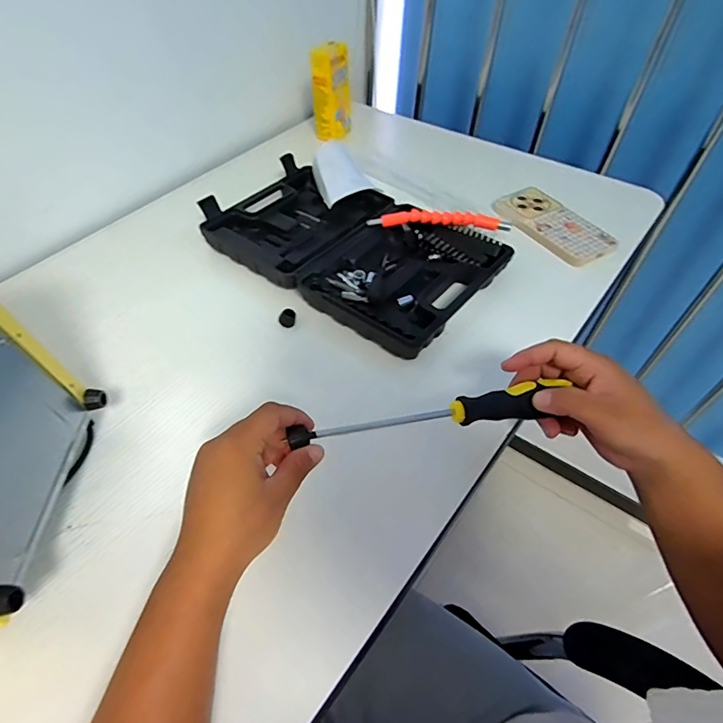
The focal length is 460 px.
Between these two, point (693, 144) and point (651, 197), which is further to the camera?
point (693, 144)

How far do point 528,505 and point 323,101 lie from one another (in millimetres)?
996

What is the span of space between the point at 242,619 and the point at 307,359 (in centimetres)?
25.7

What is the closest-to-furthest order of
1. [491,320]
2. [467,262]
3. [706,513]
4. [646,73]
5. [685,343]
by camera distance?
[706,513]
[467,262]
[491,320]
[646,73]
[685,343]

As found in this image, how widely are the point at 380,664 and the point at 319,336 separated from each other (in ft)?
1.167

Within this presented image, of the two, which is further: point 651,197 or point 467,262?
point 651,197

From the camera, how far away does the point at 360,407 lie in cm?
46.8

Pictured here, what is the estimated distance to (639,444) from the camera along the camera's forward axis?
33.4cm

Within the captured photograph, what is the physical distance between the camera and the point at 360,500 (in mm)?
419

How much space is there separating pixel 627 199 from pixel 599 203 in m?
0.045

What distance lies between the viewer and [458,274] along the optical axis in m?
0.552

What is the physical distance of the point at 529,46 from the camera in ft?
2.640

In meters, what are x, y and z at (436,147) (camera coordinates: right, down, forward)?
(0.142, -0.411, 0.918)

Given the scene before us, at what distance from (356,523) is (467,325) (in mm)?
387

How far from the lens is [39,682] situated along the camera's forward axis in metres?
0.298

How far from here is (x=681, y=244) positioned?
1.171m

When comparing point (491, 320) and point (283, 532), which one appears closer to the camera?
point (283, 532)

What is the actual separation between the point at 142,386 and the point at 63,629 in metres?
0.221

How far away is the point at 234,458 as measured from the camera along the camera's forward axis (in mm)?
276

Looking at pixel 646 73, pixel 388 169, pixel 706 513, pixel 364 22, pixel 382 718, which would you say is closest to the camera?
pixel 706 513

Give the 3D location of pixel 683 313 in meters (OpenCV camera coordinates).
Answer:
(0.888, -0.130, 1.334)

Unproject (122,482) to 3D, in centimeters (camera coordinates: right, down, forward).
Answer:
(-21.3, 10.8, 39.1)

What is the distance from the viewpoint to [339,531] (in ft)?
1.332
